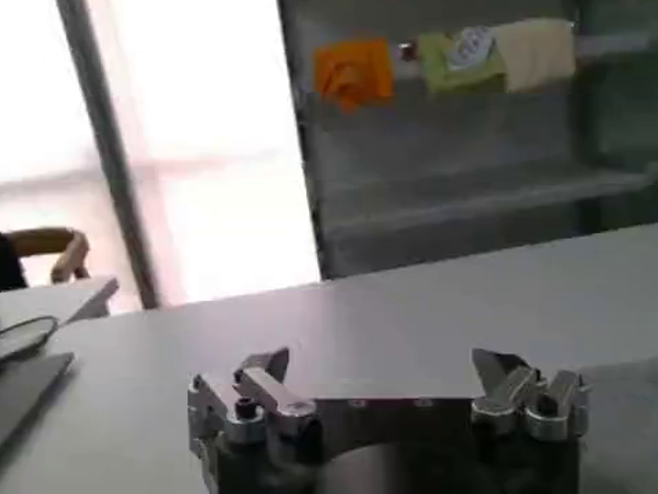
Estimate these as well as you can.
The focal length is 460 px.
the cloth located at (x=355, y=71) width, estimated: 0.177 m.
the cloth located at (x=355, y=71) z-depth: 1.041 m.
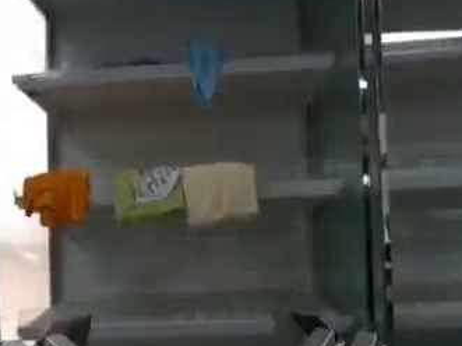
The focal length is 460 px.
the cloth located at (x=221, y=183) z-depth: 1.230 m.
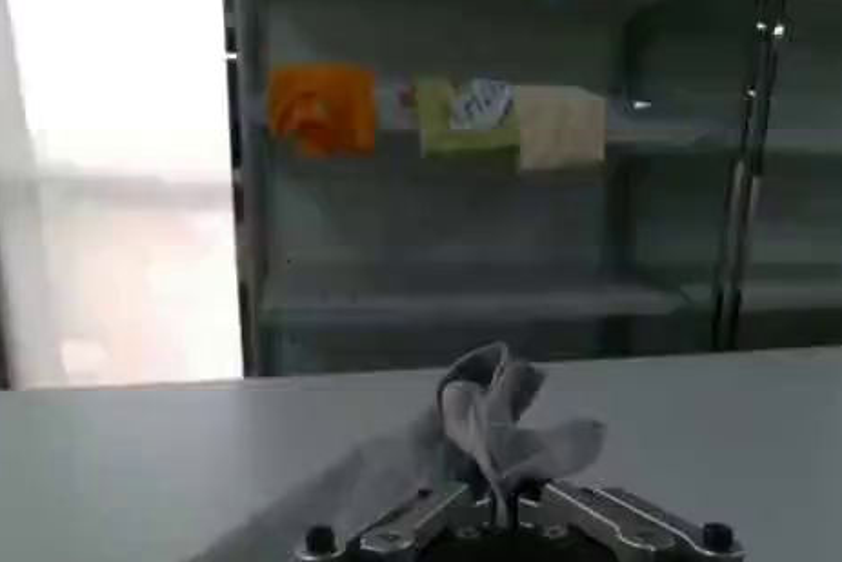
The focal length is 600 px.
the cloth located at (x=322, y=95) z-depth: 1.027 m.
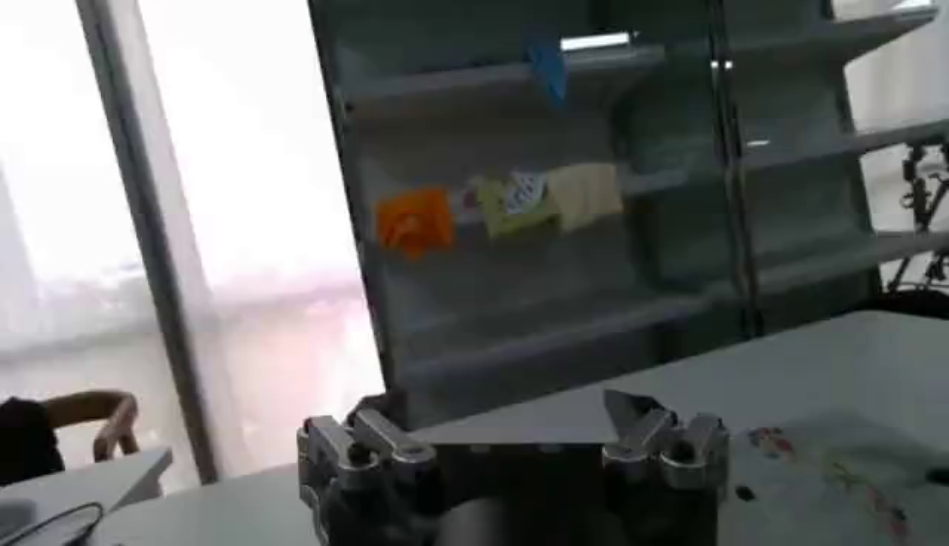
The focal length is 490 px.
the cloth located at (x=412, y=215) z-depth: 1.172 m.
